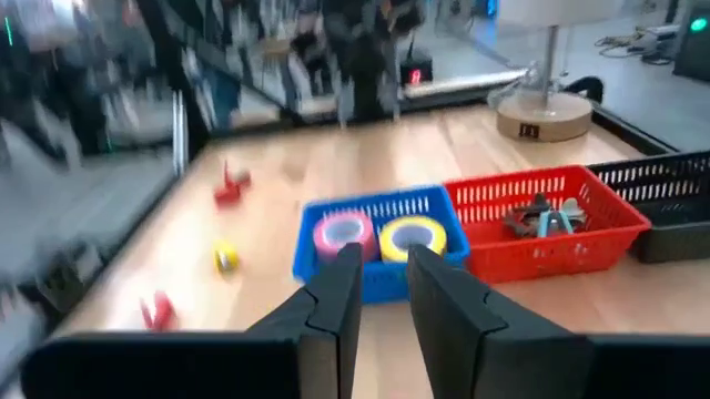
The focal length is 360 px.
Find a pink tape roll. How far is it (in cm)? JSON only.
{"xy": [344, 227], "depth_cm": 37.2}
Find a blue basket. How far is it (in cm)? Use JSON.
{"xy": [425, 201], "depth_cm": 39.1}
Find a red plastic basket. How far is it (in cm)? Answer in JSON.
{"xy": [508, 258], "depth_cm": 31.3}
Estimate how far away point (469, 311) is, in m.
0.066
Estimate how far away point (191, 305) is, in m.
0.375
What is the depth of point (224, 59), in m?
0.688
